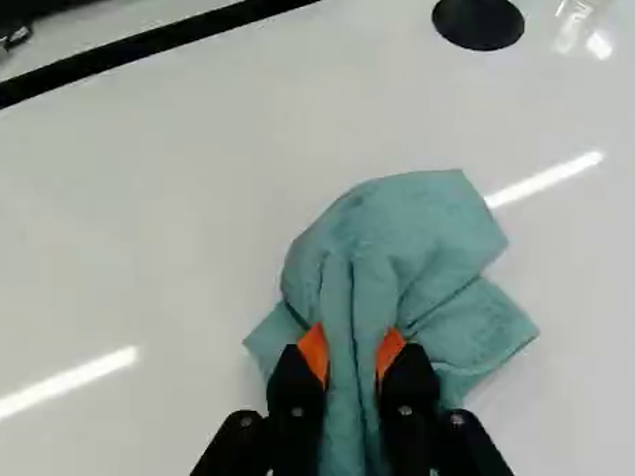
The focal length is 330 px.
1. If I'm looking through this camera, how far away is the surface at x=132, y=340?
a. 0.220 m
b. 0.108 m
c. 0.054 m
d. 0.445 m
a.
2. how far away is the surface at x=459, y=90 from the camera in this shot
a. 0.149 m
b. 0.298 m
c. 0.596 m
b.
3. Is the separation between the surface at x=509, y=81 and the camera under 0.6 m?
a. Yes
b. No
a.
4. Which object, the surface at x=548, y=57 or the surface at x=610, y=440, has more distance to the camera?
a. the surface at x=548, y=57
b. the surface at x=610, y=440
a.
